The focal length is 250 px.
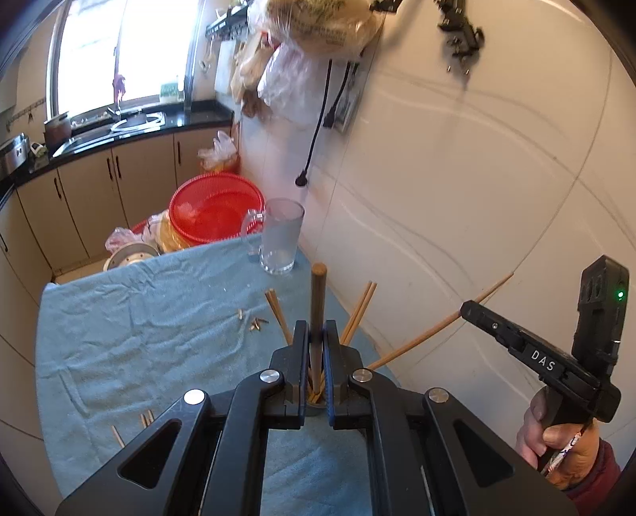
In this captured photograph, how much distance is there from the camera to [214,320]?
421 millimetres

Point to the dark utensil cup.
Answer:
(316, 406)

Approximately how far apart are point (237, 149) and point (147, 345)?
1089 millimetres

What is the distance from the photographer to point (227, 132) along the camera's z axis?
1.169 metres

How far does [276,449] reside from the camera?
0.289m

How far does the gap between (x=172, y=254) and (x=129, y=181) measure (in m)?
0.976

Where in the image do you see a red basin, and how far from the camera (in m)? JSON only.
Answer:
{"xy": [215, 210], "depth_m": 0.882}

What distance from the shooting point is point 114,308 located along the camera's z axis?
1.198 feet

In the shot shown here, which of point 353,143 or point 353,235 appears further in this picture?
point 353,235

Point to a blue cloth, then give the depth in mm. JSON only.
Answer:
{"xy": [138, 317], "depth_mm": 374}

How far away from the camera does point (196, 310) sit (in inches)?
16.69

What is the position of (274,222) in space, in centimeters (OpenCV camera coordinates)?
(-7.9, -7.9, 45.0)

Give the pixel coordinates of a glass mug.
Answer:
[280, 237]

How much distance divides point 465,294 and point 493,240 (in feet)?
0.378

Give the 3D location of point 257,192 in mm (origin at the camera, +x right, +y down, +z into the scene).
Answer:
(-210, -259, 835)

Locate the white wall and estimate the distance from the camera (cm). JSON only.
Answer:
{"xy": [457, 198], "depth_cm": 35.3}

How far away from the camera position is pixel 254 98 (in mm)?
781

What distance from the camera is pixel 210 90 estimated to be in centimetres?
128.0

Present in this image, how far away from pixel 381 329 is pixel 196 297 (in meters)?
0.451

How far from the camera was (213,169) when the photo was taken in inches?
42.43

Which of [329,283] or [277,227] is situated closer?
[277,227]

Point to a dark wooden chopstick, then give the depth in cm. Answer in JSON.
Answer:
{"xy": [318, 305], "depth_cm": 10.6}

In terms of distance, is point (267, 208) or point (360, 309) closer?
point (360, 309)
